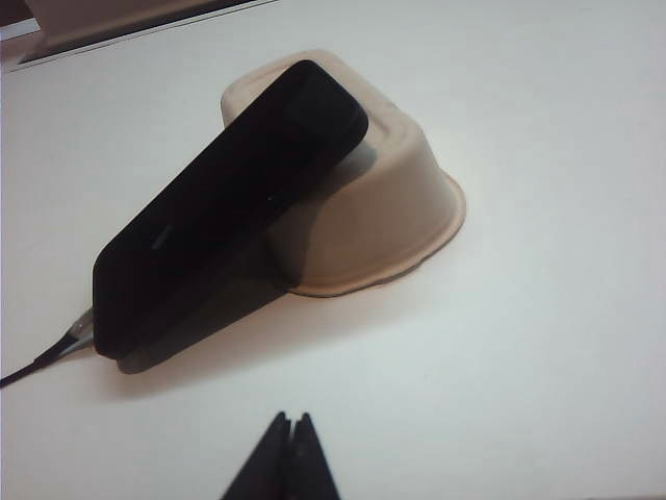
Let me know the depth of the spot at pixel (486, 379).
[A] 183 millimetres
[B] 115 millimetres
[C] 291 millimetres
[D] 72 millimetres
A
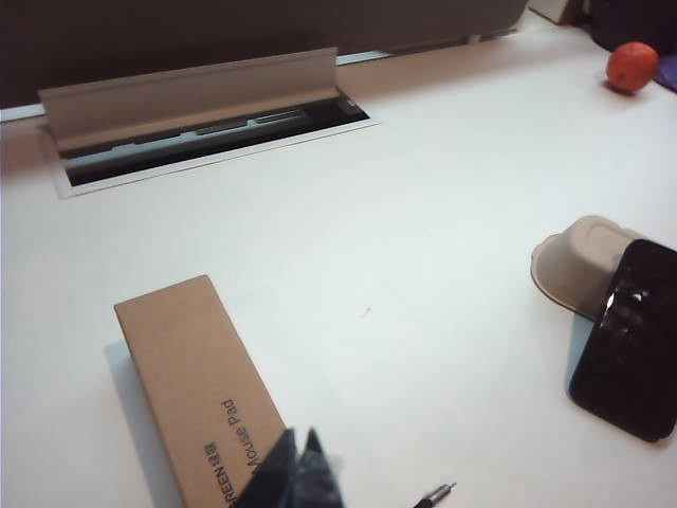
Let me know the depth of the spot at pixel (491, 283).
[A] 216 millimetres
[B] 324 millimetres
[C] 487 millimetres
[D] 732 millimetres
C
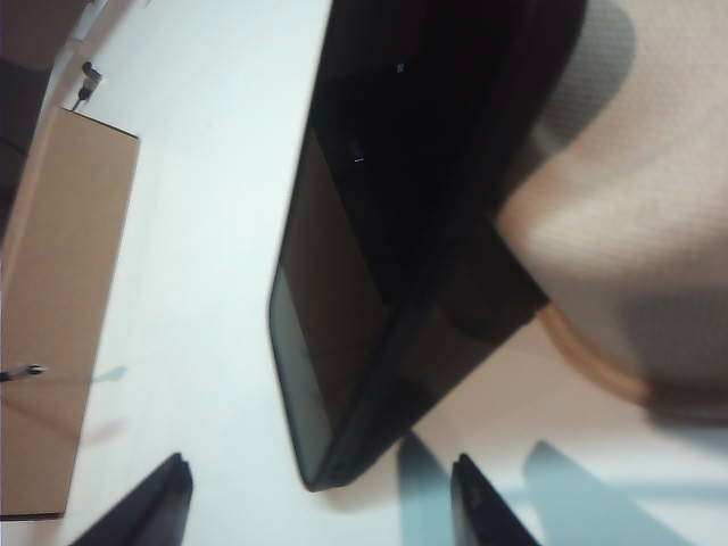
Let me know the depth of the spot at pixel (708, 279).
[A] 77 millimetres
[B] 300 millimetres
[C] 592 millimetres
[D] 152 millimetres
A
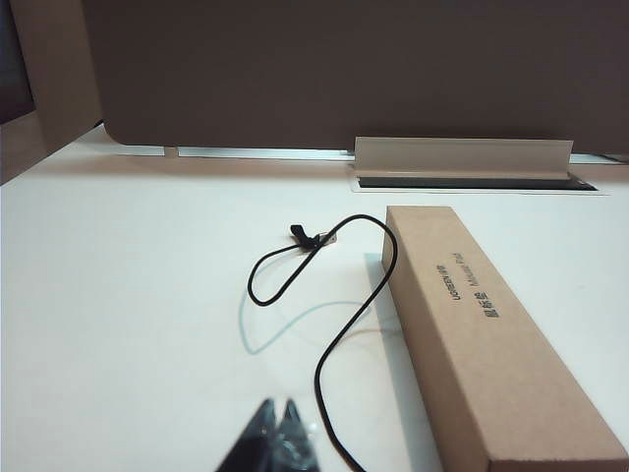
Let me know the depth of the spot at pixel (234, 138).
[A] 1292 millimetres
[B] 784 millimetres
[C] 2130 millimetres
B
